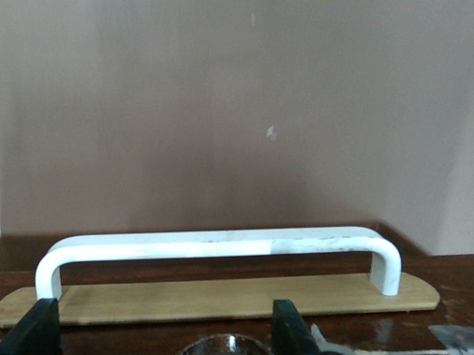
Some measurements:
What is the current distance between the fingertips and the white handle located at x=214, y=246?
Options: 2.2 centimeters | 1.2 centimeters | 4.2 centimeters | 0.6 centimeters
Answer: 4.2 centimeters
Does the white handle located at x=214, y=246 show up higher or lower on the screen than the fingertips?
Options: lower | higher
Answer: higher
